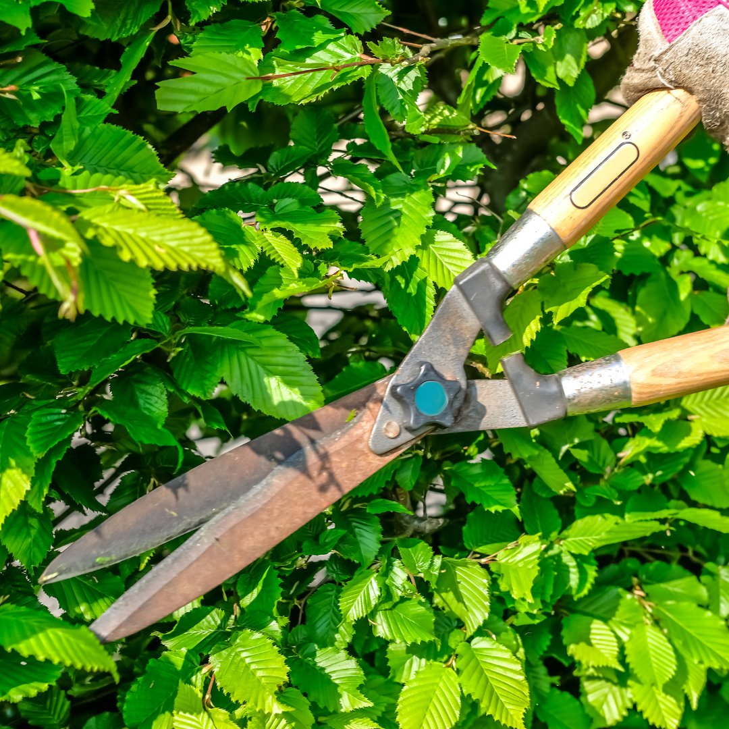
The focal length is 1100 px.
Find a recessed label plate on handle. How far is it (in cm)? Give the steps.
Location: (604, 175)
Edges: (574, 205), (636, 145)
Apparent size = √((636 − 574)² + (205 − 145)²) = 86 px
True size ≈ 4.9 cm
Distance = focal length × true size ÷ apparent size = 1100 × 4.9 ÷ 86 = 62.7 cm
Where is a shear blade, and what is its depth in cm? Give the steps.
Location: (234, 522)
Edges: (47, 581), (385, 385)
Apparent size = √((385 − 47)² + (581 − 385)²) = 391 px
True size ≈ 22.4 cm
Distance = focal length × true size ÷ apparent size = 1100 × 22.4 ÷ 391 = 63.0 cm
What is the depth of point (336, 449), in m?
0.641
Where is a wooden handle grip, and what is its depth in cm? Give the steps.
Location: (617, 162)
Edges: (549, 225), (690, 94)
Apparent size = √((690 − 549)² + (225 − 94)²) = 192 px
True size ≈ 10.9 cm
Distance = focal length × true size ÷ apparent size = 1100 × 10.9 ÷ 192 = 62.4 cm
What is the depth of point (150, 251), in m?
0.533
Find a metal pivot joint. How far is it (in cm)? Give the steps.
Location: (429, 399)
Edges: (392, 392), (460, 403)
Apparent size = √((460 − 392)² + (403 − 392)²) = 69 px
True size ≈ 4.0 cm
Distance = focal length × true size ÷ apparent size = 1100 × 4.0 ÷ 69 = 63.8 cm
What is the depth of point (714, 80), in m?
0.624
